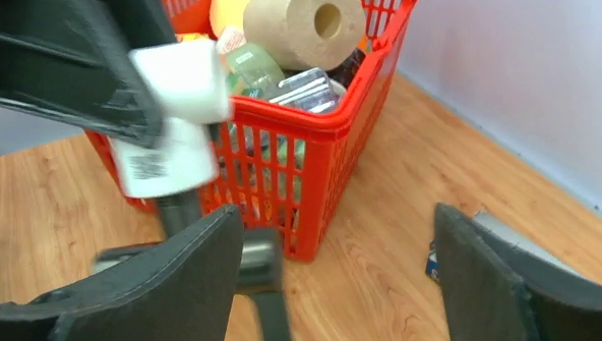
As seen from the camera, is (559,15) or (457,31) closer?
(559,15)

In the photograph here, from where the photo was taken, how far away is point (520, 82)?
2.129 feet

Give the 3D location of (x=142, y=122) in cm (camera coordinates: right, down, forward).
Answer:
(-5.7, -1.8, 16.4)

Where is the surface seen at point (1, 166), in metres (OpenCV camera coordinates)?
(-0.419, -0.006, 0.645)

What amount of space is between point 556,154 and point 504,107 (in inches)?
4.35

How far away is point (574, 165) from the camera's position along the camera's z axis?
2.014ft

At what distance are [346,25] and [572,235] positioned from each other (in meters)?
0.404

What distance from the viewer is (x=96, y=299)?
0.246 feet

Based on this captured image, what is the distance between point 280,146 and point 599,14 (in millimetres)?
453

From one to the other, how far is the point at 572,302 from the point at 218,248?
0.088 meters

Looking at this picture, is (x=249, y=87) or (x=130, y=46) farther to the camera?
(x=249, y=87)

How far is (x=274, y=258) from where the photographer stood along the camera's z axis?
0.655 feet

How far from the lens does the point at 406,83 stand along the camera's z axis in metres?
0.828

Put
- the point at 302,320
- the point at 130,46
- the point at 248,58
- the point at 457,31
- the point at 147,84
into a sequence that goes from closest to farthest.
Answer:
the point at 147,84, the point at 130,46, the point at 302,320, the point at 248,58, the point at 457,31

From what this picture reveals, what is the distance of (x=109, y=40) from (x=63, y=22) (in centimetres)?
1.9

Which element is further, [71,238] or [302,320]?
[71,238]

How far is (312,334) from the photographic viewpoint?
45.7 centimetres

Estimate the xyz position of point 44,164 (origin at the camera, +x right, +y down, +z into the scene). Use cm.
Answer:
(-36.2, -0.9, 64.7)

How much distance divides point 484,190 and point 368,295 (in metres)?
0.254

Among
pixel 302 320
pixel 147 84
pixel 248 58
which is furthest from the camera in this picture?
pixel 248 58

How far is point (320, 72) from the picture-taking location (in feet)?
1.458

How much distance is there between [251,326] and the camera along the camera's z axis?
466mm

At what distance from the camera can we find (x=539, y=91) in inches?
24.56
